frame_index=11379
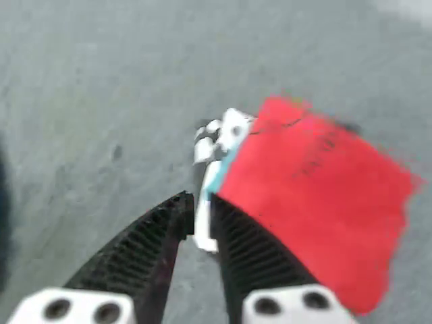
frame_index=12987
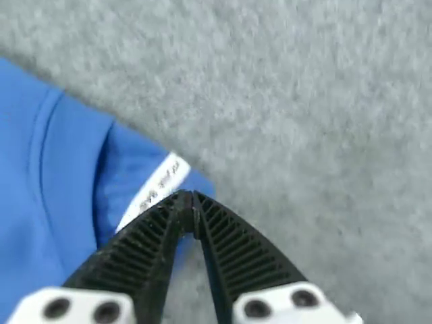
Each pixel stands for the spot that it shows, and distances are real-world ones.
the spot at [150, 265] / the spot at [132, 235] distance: 15 millimeters
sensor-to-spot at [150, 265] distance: 92 millimeters
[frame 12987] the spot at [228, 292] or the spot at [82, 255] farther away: the spot at [82, 255]
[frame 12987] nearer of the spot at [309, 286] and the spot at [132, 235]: the spot at [309, 286]
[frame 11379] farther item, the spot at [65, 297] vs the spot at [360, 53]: the spot at [360, 53]
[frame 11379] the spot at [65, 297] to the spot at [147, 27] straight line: 310 millimeters
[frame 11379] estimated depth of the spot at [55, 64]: 318 millimeters
